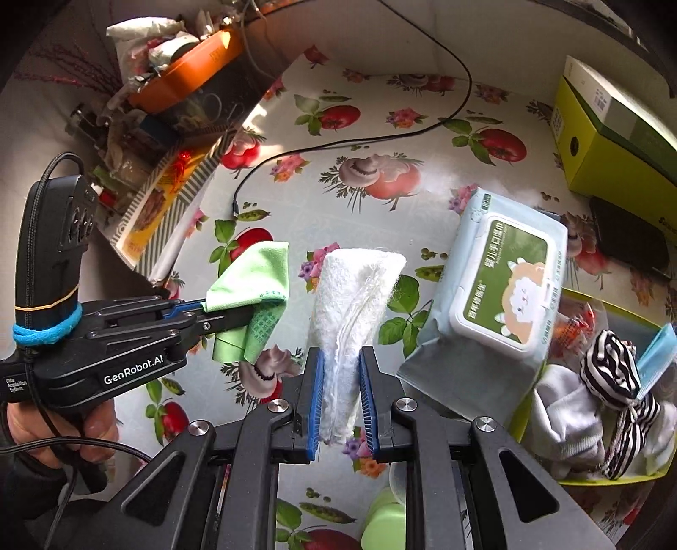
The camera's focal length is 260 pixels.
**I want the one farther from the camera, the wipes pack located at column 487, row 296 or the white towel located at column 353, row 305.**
The wipes pack

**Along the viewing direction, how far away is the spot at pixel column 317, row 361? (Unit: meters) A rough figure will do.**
Approx. 0.11 m

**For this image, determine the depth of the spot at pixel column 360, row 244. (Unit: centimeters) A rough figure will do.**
Approx. 26 cm

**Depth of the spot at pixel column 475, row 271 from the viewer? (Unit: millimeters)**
Approx. 152 mm

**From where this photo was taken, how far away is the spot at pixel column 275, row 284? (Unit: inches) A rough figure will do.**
Approx. 7 in

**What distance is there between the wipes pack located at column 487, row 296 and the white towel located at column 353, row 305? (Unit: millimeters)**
Approx. 89 mm

